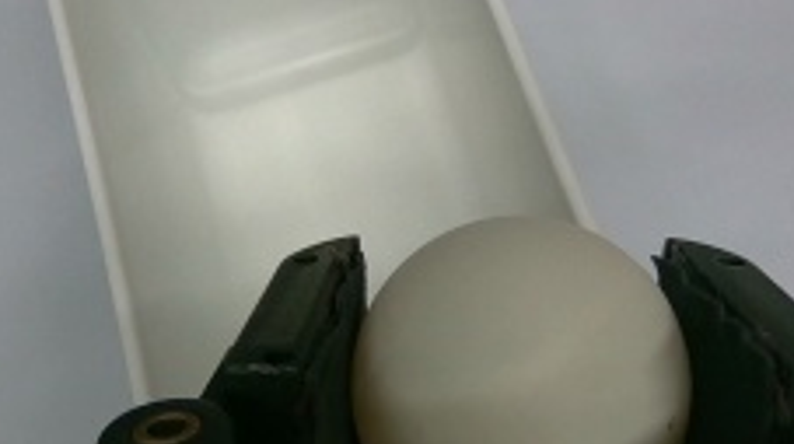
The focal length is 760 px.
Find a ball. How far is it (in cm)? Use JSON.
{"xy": [519, 382], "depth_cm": 8.7}
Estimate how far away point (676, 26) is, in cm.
26.6
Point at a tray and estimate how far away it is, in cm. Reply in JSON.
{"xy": [278, 85], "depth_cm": 26.5}
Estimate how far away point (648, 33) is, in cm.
26.5
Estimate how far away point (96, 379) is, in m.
0.240
